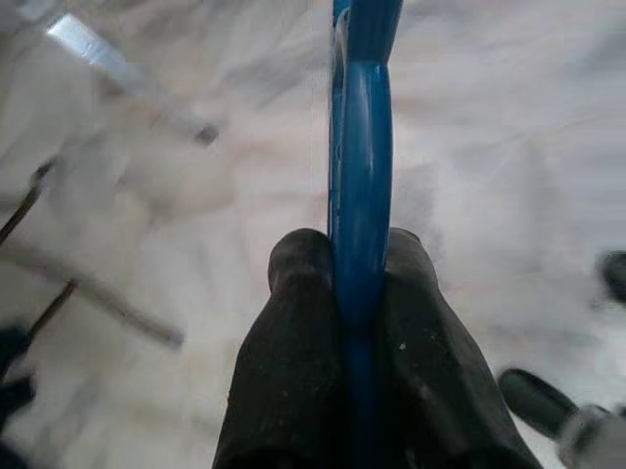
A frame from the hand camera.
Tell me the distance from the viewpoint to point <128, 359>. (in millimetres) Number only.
826

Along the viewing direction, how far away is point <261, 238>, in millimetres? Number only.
791

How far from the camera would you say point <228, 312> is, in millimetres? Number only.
781

